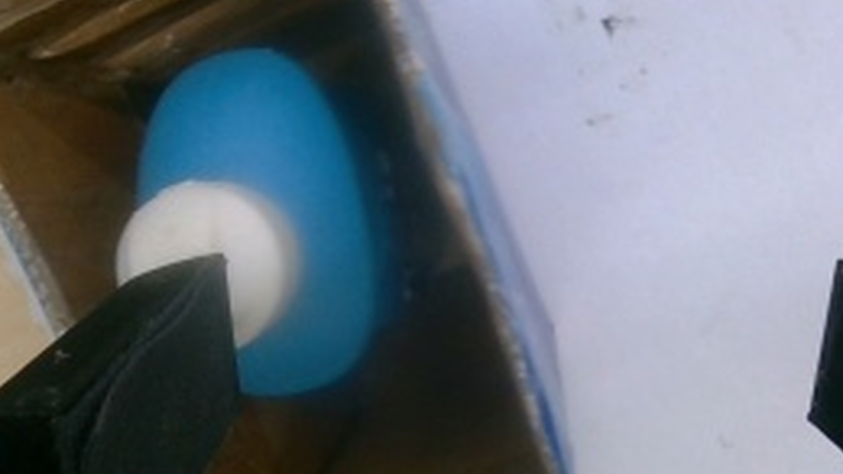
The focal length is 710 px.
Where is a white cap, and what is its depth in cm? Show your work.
Pixel: (202, 219)
Endpoints: (139, 209), (289, 293)
Size in pixels = √((289 - 139)² + (293 - 209)²) = 172 px
Actual size ≈ 3.1 cm
Depth = focal length × actual size / size in pixels = 710 × 3.1 / 172 = 12.8 cm
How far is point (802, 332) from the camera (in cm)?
31.8
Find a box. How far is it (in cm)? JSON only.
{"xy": [59, 37], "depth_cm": 18.6}
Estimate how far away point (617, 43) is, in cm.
30.9
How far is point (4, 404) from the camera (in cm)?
6.2
